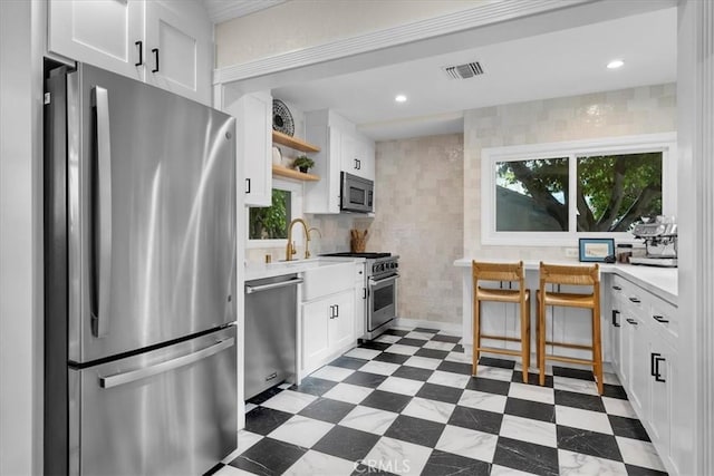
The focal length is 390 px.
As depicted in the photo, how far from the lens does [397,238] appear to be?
516 cm

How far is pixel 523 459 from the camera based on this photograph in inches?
79.9

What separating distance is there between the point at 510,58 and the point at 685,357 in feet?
7.63

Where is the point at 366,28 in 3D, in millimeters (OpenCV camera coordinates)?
(45, -998, 1864)

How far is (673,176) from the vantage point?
3.50 metres

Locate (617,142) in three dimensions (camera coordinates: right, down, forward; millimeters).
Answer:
(2395, -882, 3602)

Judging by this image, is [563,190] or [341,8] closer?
[341,8]

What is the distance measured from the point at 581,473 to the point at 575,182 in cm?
281

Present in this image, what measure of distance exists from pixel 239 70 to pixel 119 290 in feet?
4.43

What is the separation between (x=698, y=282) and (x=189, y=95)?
238cm

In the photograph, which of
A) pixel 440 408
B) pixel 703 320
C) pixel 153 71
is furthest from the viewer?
pixel 440 408

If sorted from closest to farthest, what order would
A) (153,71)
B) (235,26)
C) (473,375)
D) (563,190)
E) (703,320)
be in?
(703,320), (153,71), (235,26), (473,375), (563,190)

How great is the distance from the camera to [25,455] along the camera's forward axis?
140 centimetres

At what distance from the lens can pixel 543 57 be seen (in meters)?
2.92

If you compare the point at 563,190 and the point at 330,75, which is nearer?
the point at 330,75

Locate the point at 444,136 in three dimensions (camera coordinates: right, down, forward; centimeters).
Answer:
(109, -127, 488)

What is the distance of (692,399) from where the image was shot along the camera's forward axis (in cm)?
137

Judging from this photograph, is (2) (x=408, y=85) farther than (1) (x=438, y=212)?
No

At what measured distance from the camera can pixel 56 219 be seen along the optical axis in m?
1.43

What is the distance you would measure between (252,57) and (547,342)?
3158 millimetres

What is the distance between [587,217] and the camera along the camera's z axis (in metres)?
3.84

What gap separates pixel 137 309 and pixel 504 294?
2.74 m

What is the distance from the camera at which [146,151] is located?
1.59 meters
